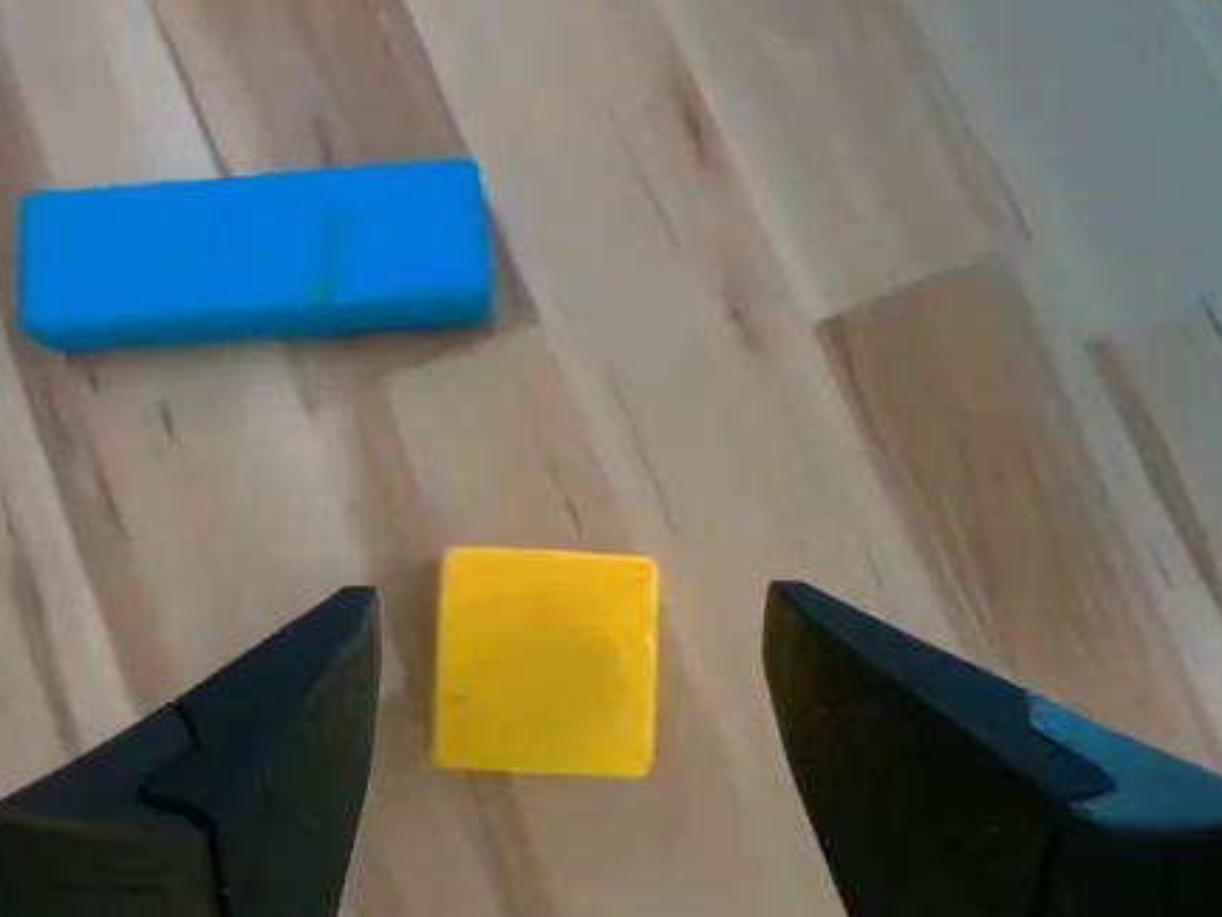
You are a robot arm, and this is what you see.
width (the yellow cube): 0.034 m
the yellow cube seen at (541, 663) → the blue bar seen at (255, 247) length: 0.081 m
